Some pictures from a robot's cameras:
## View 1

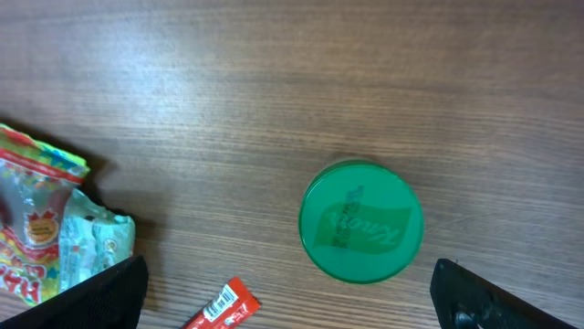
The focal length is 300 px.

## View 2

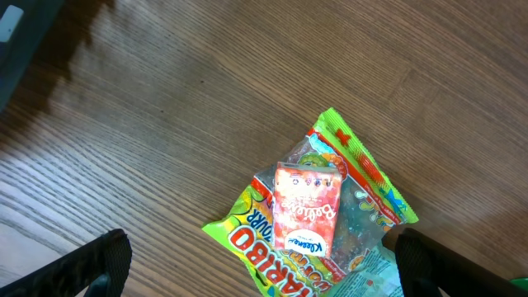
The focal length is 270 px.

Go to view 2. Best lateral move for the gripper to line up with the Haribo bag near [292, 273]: right.
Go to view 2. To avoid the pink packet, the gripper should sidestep left.
